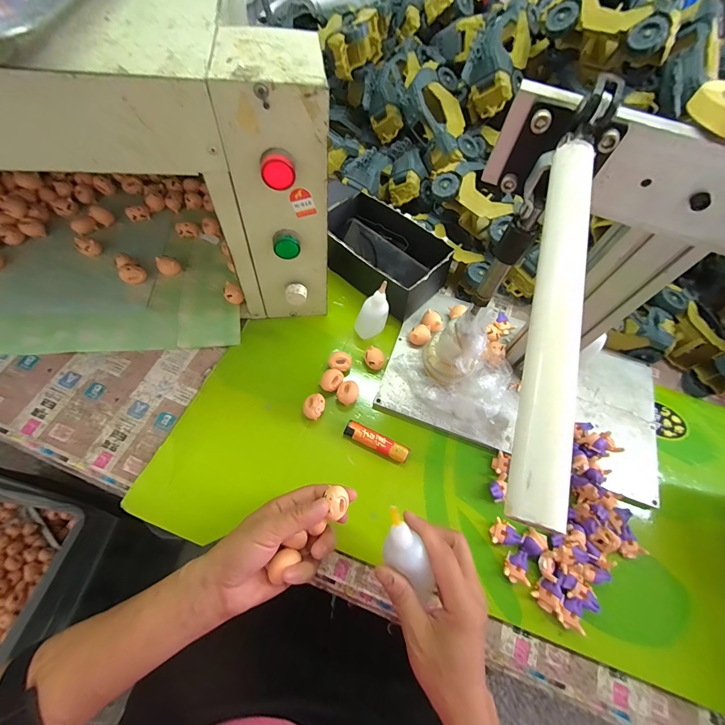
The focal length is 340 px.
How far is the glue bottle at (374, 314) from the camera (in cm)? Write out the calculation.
Edge pixels: (386, 281), (364, 340)
Actual size ≈ 8.1 cm
Size in pixels = √((386 - 364)² + (340 - 281)²) = 63 px
Distance from the camera = focal length · actual size / size in pixels = 340 · 8.1 / 63 = 43.7 cm
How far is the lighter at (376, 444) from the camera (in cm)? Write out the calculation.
Edge pixels: (345, 427), (407, 458)
Actual size ≈ 8.4 cm
Size in pixels = √((407 - 345)² + (458 - 427)²) = 69 px
Distance from the camera = focal length · actual size / size in pixels = 340 · 8.4 / 69 = 41.4 cm
